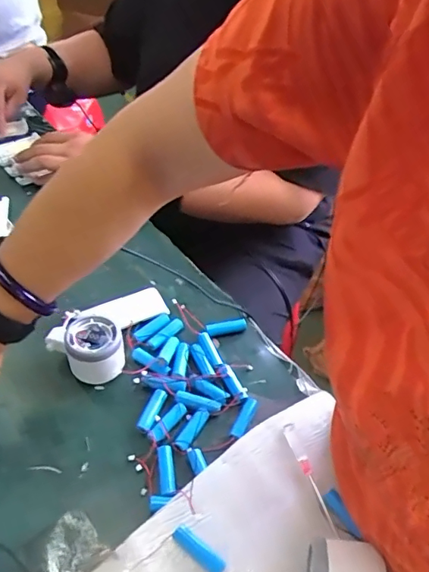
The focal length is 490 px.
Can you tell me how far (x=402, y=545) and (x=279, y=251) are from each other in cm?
64.4

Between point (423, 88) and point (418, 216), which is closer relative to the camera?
point (423, 88)

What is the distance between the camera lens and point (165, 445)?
0.468m

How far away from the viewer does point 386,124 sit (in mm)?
208

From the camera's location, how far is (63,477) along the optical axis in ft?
1.476

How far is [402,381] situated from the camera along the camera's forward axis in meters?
0.241

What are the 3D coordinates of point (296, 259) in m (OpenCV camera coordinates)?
(0.157, -0.049, 0.931)

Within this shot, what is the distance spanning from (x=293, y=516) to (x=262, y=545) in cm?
4.1

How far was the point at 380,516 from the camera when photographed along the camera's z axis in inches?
13.35

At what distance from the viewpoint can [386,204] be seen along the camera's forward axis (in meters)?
0.224

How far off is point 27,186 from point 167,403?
463 mm

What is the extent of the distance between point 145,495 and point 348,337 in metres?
0.281

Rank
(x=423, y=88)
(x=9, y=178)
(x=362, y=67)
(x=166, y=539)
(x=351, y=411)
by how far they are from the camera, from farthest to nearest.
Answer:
(x=9, y=178) → (x=166, y=539) → (x=351, y=411) → (x=362, y=67) → (x=423, y=88)

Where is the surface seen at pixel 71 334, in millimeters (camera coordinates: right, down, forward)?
(-149, 52, 511)

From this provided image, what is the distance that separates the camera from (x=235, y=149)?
0.967 feet

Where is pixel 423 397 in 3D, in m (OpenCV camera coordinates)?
(0.102, 0.055, 0.233)

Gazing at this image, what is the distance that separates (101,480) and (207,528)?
4.48 inches

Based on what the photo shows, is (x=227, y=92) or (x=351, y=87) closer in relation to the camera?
(x=351, y=87)

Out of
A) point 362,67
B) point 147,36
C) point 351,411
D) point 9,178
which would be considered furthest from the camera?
point 147,36

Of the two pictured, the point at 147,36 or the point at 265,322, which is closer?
the point at 265,322

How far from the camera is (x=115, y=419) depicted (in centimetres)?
49.8

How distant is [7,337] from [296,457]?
284 mm

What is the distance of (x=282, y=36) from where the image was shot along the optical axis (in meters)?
0.244
